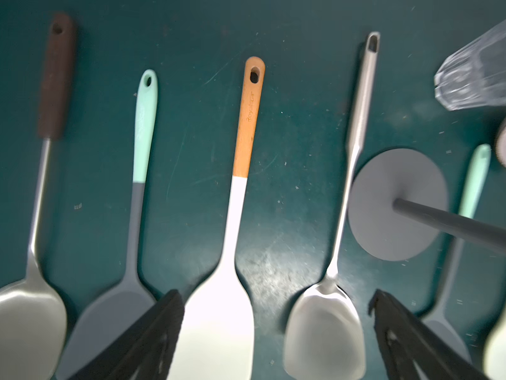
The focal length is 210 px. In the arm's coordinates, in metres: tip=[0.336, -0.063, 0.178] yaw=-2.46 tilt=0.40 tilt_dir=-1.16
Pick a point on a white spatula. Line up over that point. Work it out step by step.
White spatula: pixel (220, 322)
Going straight down, the gripper lands at: (262, 215)
Offset right in the picture ≈ -0.052 m
Offset up in the picture ≈ -0.121 m
Picture right, in the arm's axes = (cos(yaw), sin(yaw)) = (cos(-2.46), sin(-2.46)) = (-0.777, -0.630)
Picture up, in the arm's axes = (-sin(yaw), cos(yaw)) = (0.630, -0.777)
Move = offset right × picture right + offset up × picture up = -0.052 × (-0.777, -0.630) + (-0.121) × (0.630, -0.777) = (-0.036, 0.127) m
Goal = tip + move = (0.336, -0.063) + (-0.036, 0.127) = (0.300, 0.064) m
Distance to move = √((-0.036)² + 0.127²) = 0.132 m
Lined up to begin with (within 0.02 m)? 0.132 ≥ 0.02, so no
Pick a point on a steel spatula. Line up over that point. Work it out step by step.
Steel spatula: pixel (322, 328)
Going straight down, the gripper lands at: (262, 215)
Offset right in the picture ≈ 0.079 m
Offset up in the picture ≈ -0.147 m
Picture right, in the arm's axes = (cos(yaw), sin(yaw)) = (cos(-2.46), sin(-2.46)) = (-0.777, -0.630)
Picture up, in the arm's axes = (-sin(yaw), cos(yaw)) = (0.630, -0.777)
Move = offset right × picture right + offset up × picture up = 0.079 × (-0.777, -0.630) + (-0.147) × (0.630, -0.777) = (-0.154, 0.064) m
Goal = tip + move = (0.336, -0.063) + (-0.154, 0.064) = (0.182, 0.001) m
Distance to move = √((-0.154)² + 0.064²) = 0.167 m
Lined up to begin with (within 0.02 m)? 0.167 ≥ 0.02, so no
